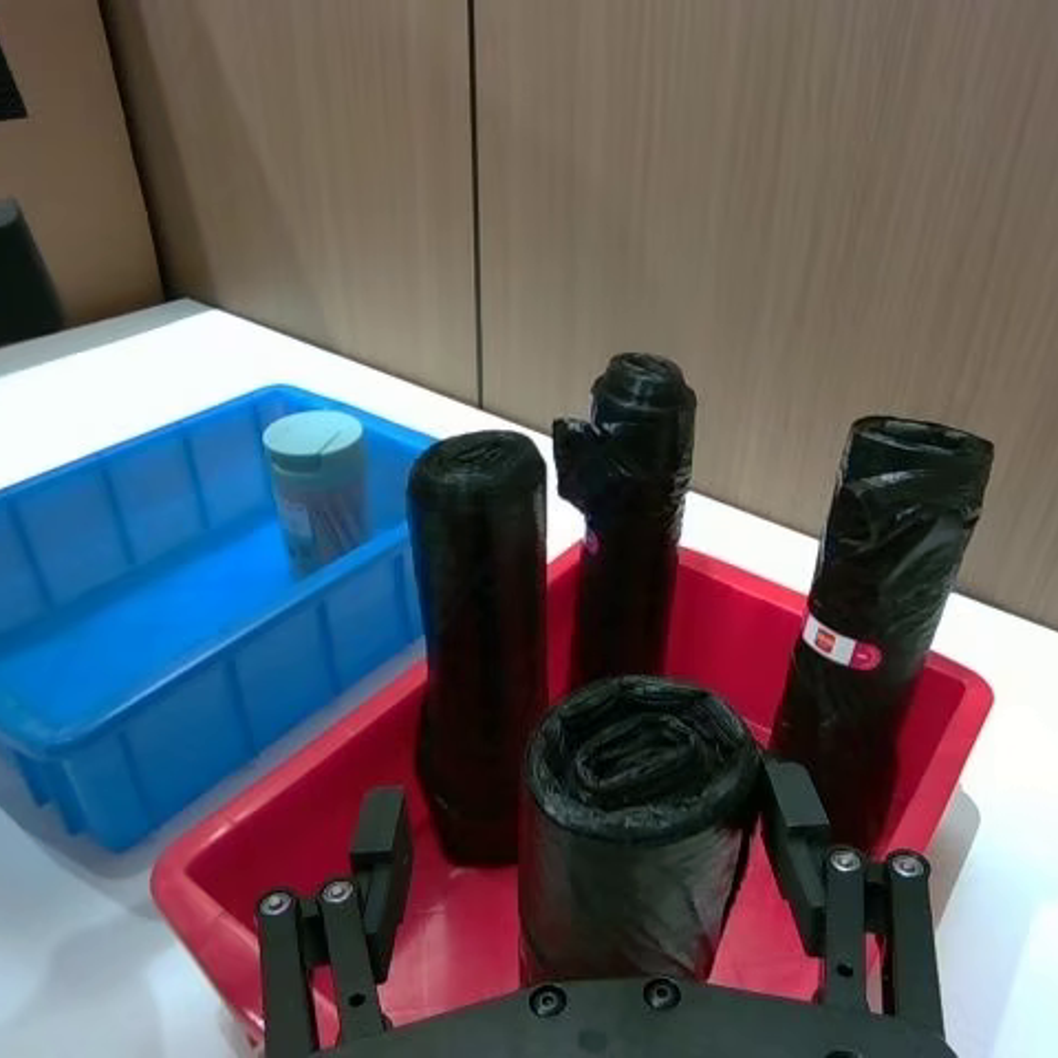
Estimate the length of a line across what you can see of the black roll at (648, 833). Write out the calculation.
True size ≈ 4.6 cm
Edges: (524, 825), (751, 840)
Size in pixels = sqrt((751 - 524)^2 + (840 - 825)^2) = 227 px
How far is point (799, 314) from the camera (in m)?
0.475
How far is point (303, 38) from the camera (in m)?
0.601
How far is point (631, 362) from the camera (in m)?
0.326
